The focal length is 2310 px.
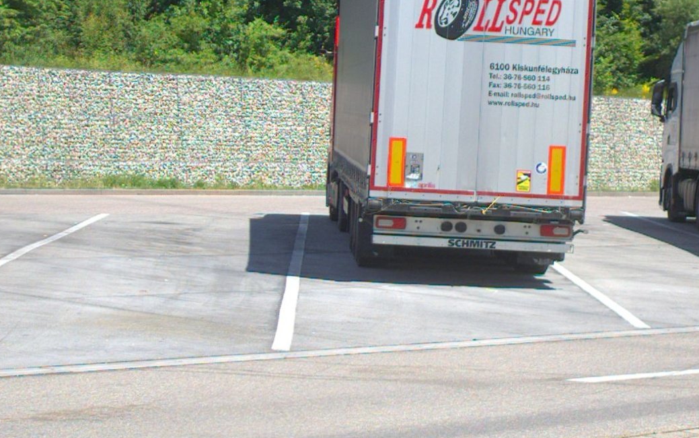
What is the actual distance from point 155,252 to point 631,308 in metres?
7.63

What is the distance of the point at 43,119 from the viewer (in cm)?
4988

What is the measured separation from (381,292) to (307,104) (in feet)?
99.5

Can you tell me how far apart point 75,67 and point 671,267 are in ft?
72.8

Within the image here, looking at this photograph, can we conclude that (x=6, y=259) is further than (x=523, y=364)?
Yes

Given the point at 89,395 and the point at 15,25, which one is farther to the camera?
the point at 15,25

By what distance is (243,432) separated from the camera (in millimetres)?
12859

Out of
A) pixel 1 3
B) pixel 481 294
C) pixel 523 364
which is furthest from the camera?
pixel 1 3

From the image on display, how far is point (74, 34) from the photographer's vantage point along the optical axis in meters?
53.1

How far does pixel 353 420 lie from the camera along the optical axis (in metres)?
13.7

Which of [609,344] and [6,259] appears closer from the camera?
[609,344]

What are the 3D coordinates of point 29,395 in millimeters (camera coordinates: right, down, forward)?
(-2088, 1141, 15006)

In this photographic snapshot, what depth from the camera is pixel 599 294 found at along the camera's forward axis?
1034 inches

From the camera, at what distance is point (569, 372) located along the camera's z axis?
17.3 meters

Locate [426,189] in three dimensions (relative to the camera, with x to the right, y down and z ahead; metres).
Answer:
(0.89, -0.34, 26.70)

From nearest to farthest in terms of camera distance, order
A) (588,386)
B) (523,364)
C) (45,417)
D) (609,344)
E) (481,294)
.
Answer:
(45,417) → (588,386) → (523,364) → (609,344) → (481,294)

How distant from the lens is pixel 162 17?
55667 mm

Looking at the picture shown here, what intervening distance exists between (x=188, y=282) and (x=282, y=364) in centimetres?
780

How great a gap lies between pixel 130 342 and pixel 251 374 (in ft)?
8.31

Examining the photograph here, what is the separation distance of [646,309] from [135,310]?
5734 millimetres

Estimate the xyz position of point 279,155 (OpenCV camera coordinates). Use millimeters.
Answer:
(-1666, -1495, 54800)

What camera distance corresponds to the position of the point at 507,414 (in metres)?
14.0

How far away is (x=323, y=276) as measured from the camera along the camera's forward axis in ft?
89.1
